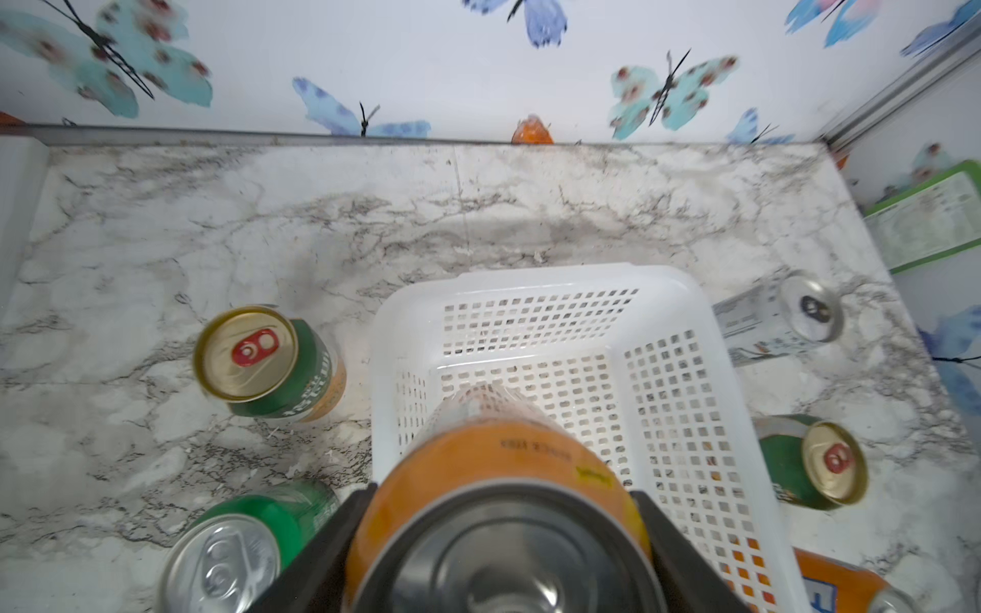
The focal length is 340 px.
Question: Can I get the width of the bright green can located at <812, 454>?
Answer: ~73 millimeters

